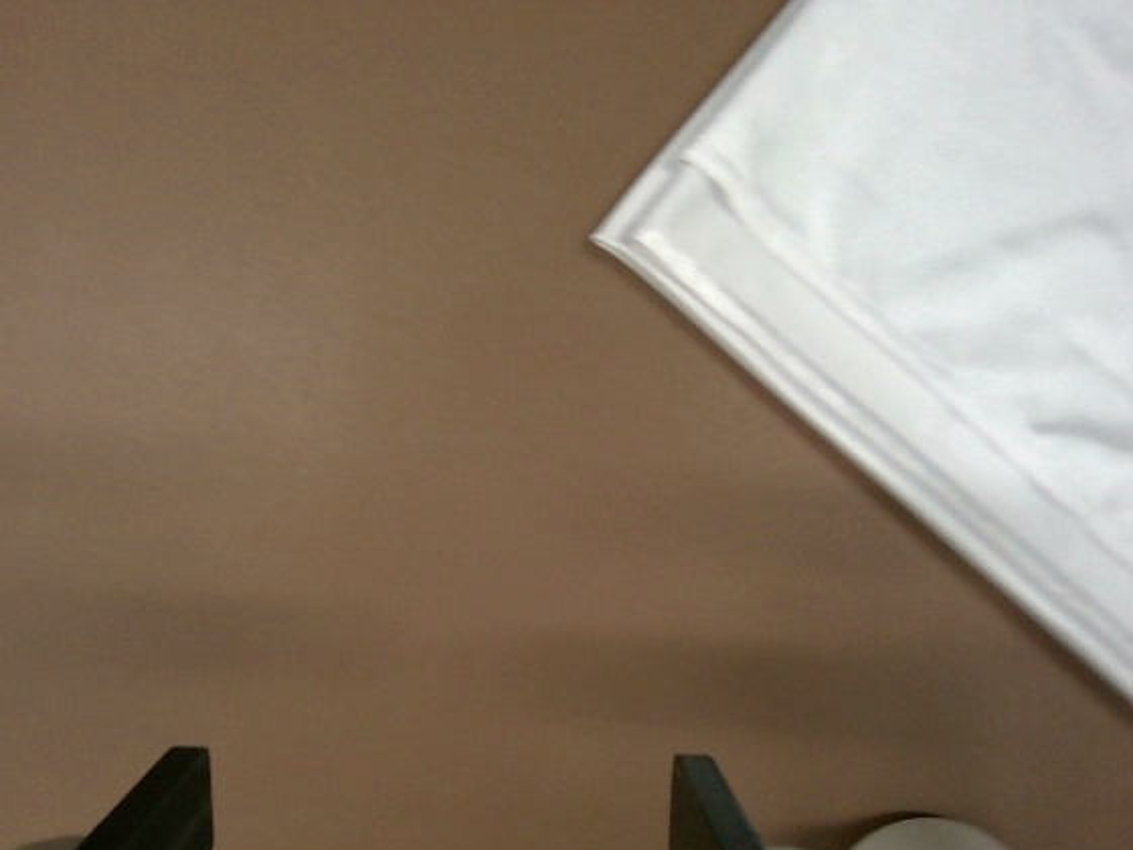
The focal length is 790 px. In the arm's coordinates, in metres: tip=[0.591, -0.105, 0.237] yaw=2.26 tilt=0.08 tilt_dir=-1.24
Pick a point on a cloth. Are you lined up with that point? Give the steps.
Cloth: pixel (887, 213)
Going straight down, the gripper lands at: (497, 615)
Gap right in the picture ≈ 0.163 m
Gap up in the picture ≈ 0.164 m
Picture right, in the arm's axes = (cos(yaw), sin(yaw)) = (cos(2.26), sin(2.26)) = (-0.636, 0.772)
Picture up, in the arm's axes = (-sin(yaw), cos(yaw)) = (-0.772, -0.636)
Move = gap right × picture right + gap up × picture up = 0.163 × (-0.636, 0.772) + 0.164 × (-0.772, -0.636) = (-0.230, 0.022) m
New position = tip + move = (0.591, -0.105) + (-0.230, 0.022) = (0.361, -0.083) m
Length of the move = √((-0.230)² + 0.022²) = 0.231 m
Lined up (within 0.02 m)? 0.231 ≥ 0.02, so no
